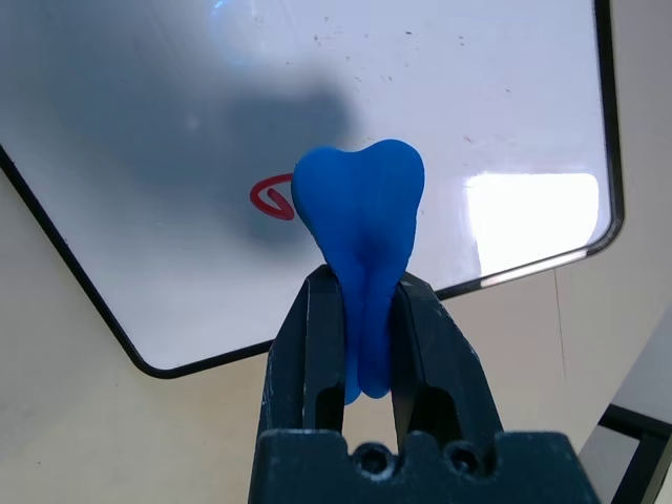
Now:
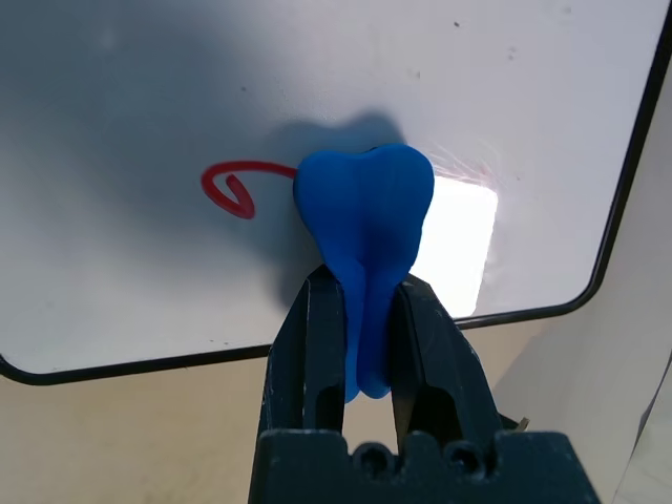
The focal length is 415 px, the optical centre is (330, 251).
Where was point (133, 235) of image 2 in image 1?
[211, 248]
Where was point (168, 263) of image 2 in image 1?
[239, 265]
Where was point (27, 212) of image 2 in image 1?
[140, 245]
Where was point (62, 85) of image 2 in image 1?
[149, 151]
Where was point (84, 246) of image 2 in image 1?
[180, 263]
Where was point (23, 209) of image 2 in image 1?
[137, 243]
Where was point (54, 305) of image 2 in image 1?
[166, 312]
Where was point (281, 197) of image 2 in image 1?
hidden
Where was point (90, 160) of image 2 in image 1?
[174, 198]
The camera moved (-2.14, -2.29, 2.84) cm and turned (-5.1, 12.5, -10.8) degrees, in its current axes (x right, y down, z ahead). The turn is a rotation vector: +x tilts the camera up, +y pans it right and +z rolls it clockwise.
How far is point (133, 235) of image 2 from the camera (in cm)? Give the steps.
Same point in image 1: (211, 248)
Lens distortion: small
Corrected for the turn = (211, 248) rotated by (5.1, -12.5, 10.8) degrees = (111, 175)
Parallax in y = 175 - 235 = -60 px
Pixels from centre = 175 - 251 = -76 px
Depth = (focal length * move down - pixels from centre * move ahead) / parallax = (415 * (-2.29) - (-76) * 2.84) / (-60) = (-950.35 - (-215.84)) / (-60) = -734.51 / (-60) = 12.2 cm
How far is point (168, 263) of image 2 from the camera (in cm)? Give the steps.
Same point in image 1: (239, 265)
Lens distortion: small
Corrected for the turn = (239, 265) rotated by (5.1, -12.5, 10.8) degrees = (140, 200)
Parallax in y = 200 - 263 = -63 px
Pixels from centre = 200 - 251 = -51 px
Depth = (focal length * move down - pixels from centre * move ahead) / parallax = (415 * (-2.29) - (-51) * 2.84) / (-63) = (-950.35 - (-144.84)) / (-63) = -805.51 / (-63) = 12.8 cm
